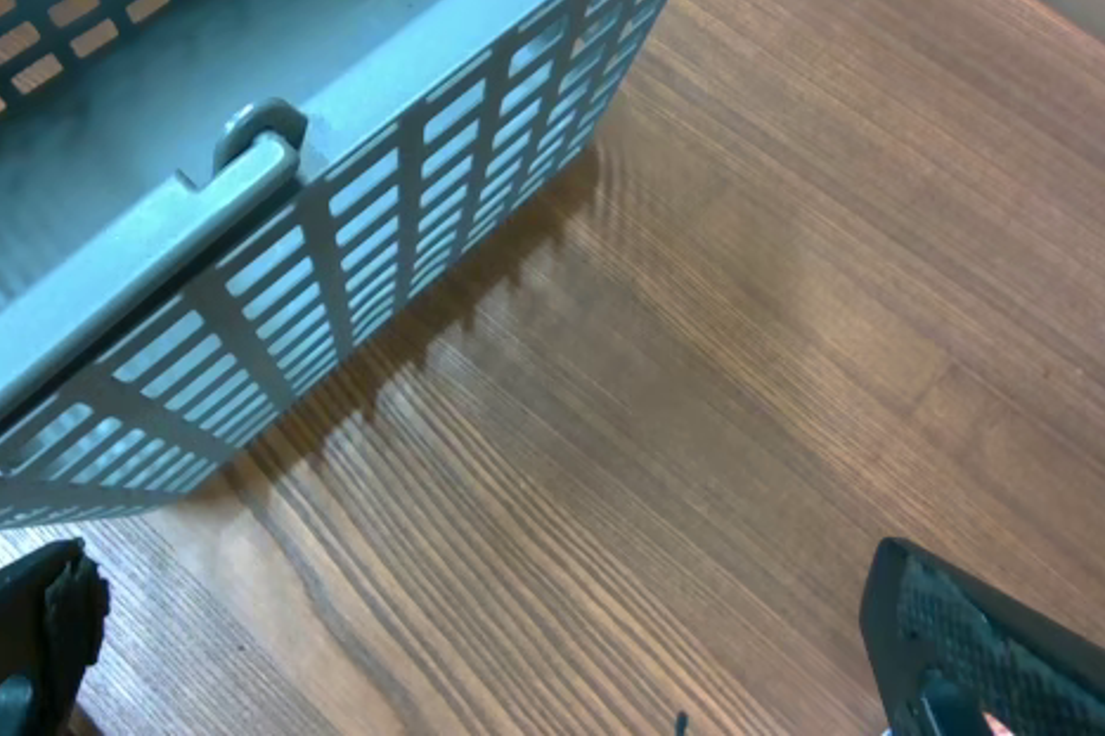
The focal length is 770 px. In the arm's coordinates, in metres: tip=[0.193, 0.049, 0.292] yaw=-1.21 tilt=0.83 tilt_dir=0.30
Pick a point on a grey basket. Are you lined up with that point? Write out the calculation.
Grey basket: at (62, 270)
Where the gripper would land if lowered straight down: (437, 602)
Error right in the image ≈ -0.073 m
Error up in the image ≈ 0.053 m
Image right, in the arm's axes = (cos(yaw), sin(yaw)) = (cos(-1.21), sin(-1.21)) = (0.353, -0.936)
Image up, in the arm's axes = (-sin(yaw), cos(yaw)) = (0.936, 0.353)
Move = error right × image right + error up × image up = -0.073 × (0.353, -0.936) + 0.053 × (0.936, 0.353) = (0.024, 0.087) m
Goal = tip + move = (0.193, 0.049) + (0.024, 0.087) = (0.217, 0.136) m
Length of the move = √(0.024² + 0.087²) = 0.090 m
Lined up (within 0.02 m)? 0.090 ≥ 0.02, so no
